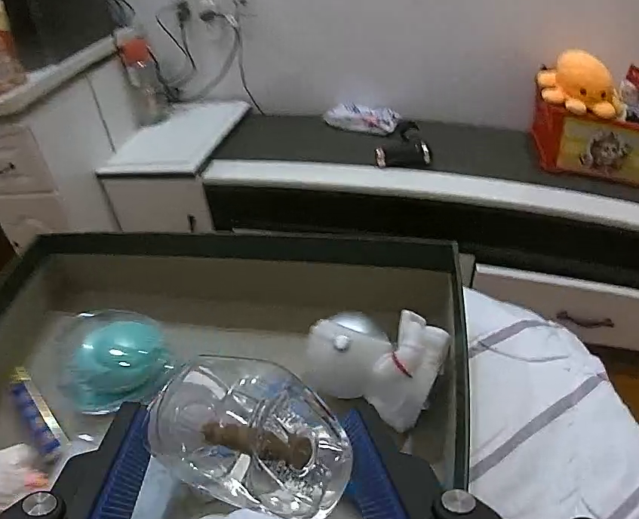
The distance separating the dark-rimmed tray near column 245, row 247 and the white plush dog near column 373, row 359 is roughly 10.4 centimeters.
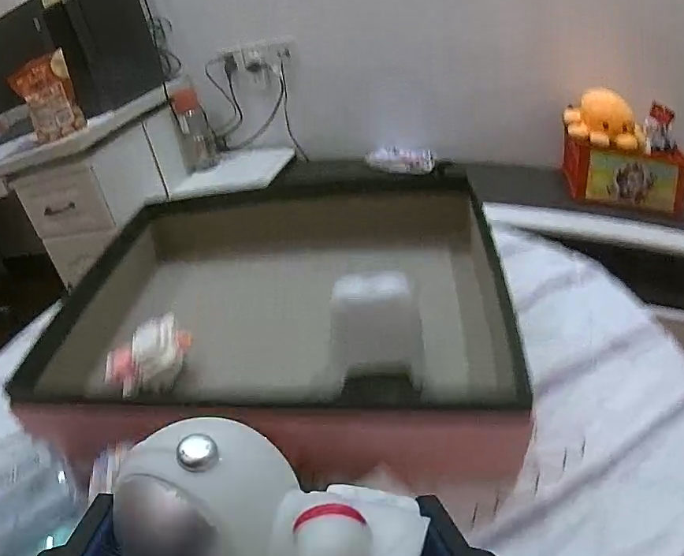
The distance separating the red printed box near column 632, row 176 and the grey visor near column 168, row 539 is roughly 127.0 centimeters.
